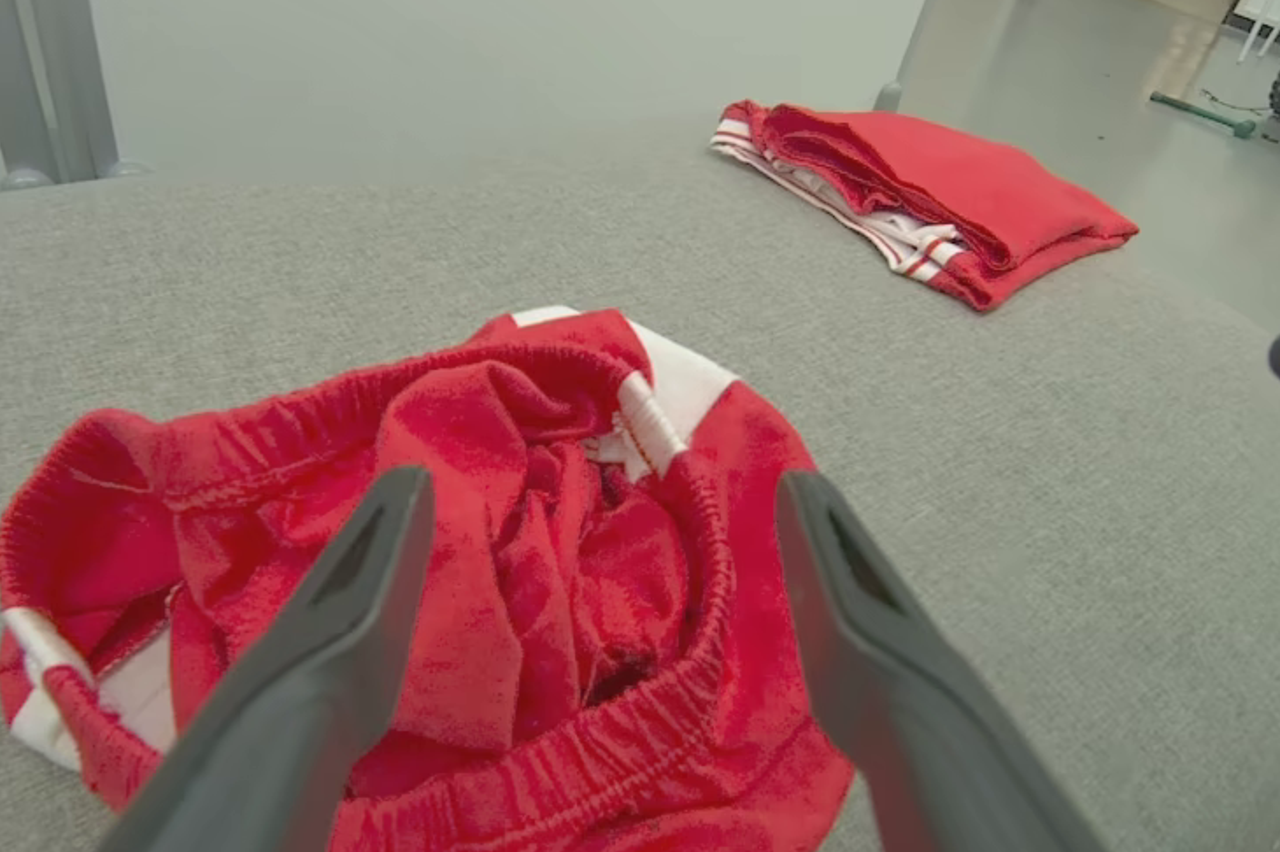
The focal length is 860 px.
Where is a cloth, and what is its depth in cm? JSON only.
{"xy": [970, 218], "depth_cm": 42.5}
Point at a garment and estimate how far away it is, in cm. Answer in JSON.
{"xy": [597, 791], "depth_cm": 15.3}
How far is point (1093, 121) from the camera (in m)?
2.148
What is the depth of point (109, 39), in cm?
60.6
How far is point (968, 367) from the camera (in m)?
0.370
